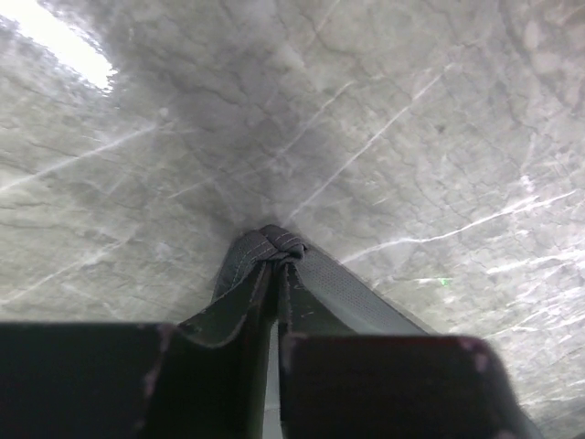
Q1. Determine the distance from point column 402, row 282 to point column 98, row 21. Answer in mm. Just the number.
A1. 165

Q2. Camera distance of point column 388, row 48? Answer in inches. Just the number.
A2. 4.3

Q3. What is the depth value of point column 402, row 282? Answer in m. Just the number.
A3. 0.185

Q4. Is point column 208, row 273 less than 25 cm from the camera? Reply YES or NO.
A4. YES

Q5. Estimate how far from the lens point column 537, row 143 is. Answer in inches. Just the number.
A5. 5.8

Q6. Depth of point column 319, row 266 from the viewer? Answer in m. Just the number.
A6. 0.159

